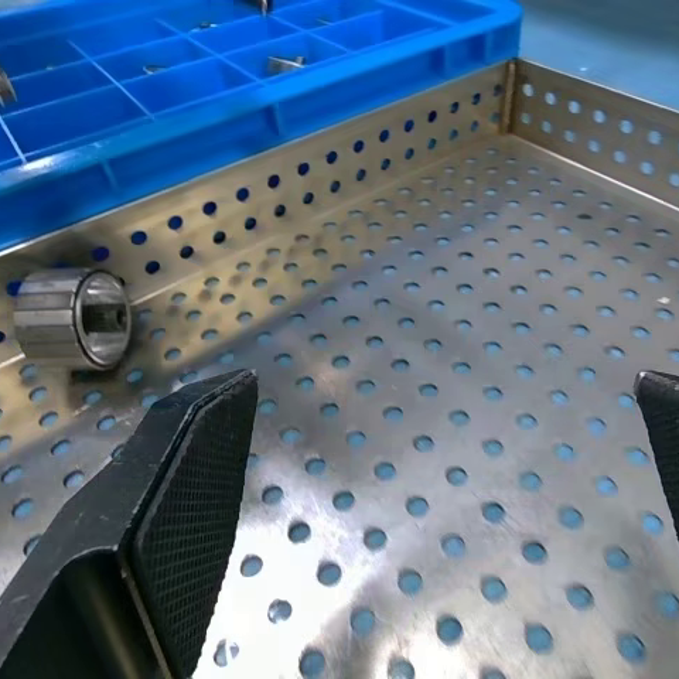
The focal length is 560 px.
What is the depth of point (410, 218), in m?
0.266
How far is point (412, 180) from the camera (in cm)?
29.0
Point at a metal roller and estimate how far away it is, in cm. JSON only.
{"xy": [72, 311], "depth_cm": 18.4}
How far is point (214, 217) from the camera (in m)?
0.235
